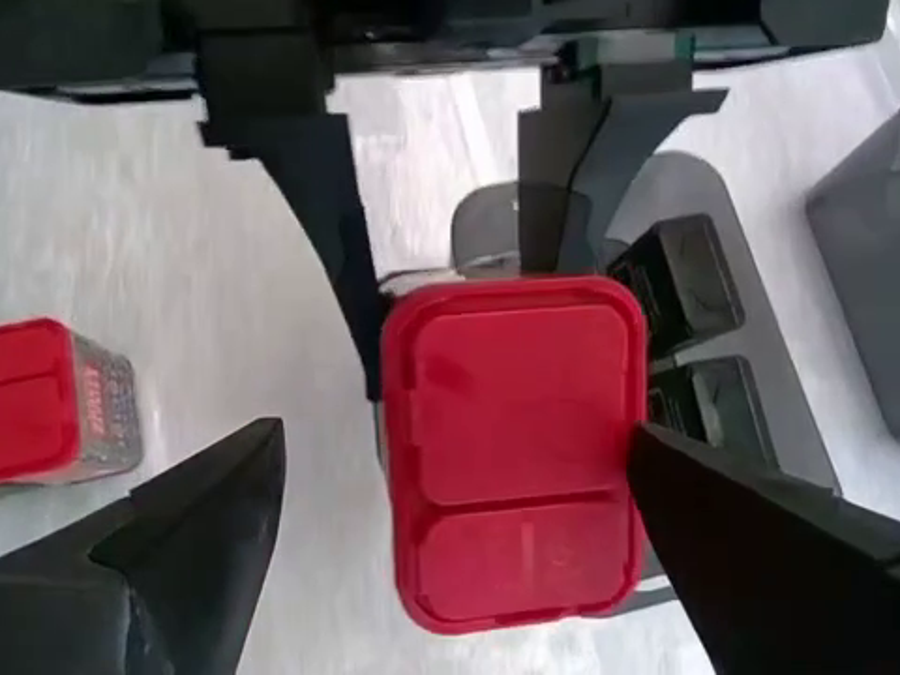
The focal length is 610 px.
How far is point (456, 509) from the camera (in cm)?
10.3
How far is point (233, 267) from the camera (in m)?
0.358
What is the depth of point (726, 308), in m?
0.271
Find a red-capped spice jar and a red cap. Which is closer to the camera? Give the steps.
Red-capped spice jar: pixel (45, 405), depth ≈ 25.1 cm
Red cap: pixel (516, 355), depth ≈ 10.0 cm
Compare the depths: 10.0 < 25.1
Closer to the camera: red cap
